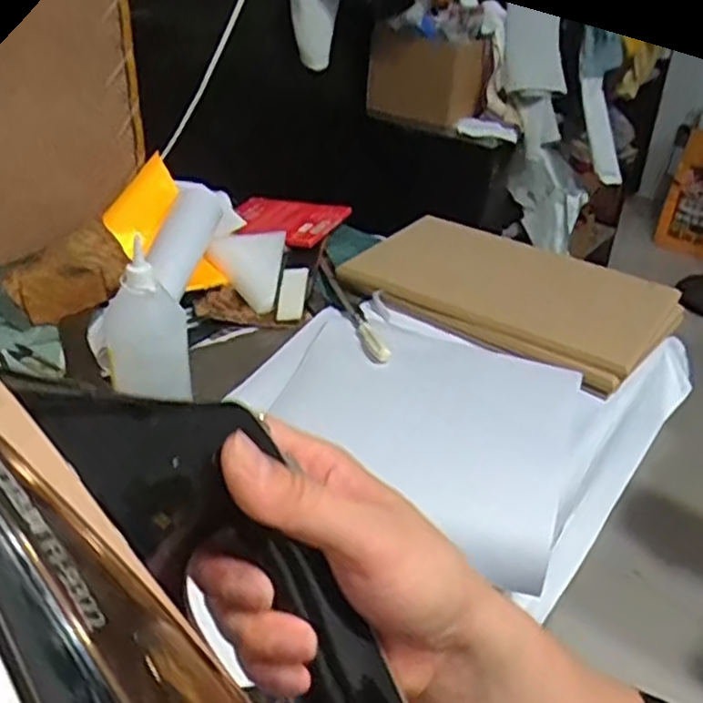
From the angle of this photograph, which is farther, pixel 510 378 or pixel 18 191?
pixel 18 191

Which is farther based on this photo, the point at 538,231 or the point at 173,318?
the point at 538,231

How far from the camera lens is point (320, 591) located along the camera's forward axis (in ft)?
0.860

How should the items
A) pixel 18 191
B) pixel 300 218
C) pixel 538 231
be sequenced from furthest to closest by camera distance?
pixel 538 231 → pixel 300 218 → pixel 18 191

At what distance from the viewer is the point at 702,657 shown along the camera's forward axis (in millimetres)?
1492

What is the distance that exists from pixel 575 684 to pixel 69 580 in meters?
0.248

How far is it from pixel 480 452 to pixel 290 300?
0.996 ft

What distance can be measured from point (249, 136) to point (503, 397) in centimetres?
90.7

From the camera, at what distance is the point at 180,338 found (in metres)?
0.696

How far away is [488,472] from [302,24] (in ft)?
2.811

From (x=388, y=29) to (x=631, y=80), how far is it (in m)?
0.732

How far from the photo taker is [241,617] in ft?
0.813

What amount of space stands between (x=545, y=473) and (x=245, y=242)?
511 mm

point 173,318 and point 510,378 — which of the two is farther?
point 510,378

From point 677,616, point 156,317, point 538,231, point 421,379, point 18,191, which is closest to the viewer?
point 156,317

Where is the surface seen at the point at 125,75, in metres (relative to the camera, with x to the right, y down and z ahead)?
(-0.299, -0.365, 0.965)

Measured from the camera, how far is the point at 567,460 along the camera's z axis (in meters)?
0.857

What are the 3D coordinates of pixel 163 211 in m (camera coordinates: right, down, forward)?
(-0.261, -0.194, 1.014)

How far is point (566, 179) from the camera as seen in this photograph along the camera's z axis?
5.725 feet

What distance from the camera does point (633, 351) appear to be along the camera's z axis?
1.173 metres

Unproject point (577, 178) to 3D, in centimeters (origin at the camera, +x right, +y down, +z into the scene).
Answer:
(54.6, -41.9, 176.6)

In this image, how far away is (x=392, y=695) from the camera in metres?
0.262

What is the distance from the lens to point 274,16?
1.290m
